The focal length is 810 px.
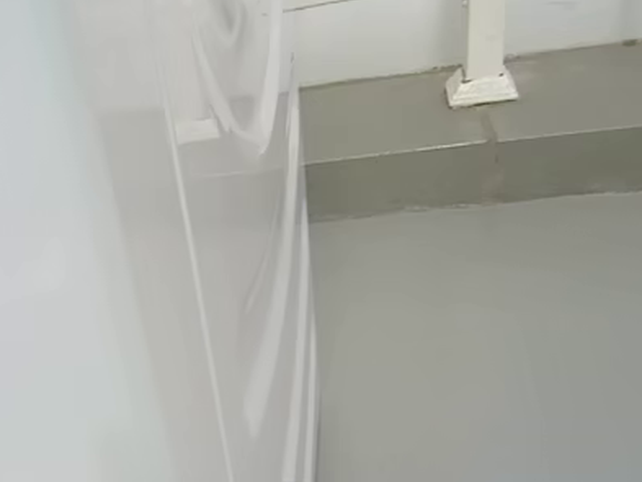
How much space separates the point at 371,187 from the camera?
41.08 inches

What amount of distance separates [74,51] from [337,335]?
70.9 centimetres

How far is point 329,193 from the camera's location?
1.041m

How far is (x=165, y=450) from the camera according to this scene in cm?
17.7

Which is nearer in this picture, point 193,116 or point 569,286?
point 193,116

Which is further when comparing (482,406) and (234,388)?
(482,406)

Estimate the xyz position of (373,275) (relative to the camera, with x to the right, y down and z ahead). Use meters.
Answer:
(0.056, 0.040, 0.933)

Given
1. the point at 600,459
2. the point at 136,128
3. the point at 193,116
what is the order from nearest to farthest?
the point at 136,128
the point at 193,116
the point at 600,459

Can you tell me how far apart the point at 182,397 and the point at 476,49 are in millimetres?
978

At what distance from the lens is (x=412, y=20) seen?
1.194 m

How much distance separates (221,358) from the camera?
243mm

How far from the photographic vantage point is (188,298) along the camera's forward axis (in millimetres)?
203

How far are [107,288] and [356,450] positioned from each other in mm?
557

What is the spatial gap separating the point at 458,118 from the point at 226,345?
0.878 metres

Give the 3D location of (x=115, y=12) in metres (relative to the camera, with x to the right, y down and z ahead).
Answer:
(-0.038, -0.042, 0.157)

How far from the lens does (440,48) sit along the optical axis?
1.207m

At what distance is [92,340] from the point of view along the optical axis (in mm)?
161

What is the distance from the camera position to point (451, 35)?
1197 millimetres

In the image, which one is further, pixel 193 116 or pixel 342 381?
pixel 342 381

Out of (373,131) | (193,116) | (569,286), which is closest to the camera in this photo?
(193,116)

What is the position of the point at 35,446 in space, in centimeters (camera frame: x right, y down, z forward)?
(-6.5, 4.6, 17.5)

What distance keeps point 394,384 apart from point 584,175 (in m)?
0.397

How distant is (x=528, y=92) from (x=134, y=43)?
1.025 metres
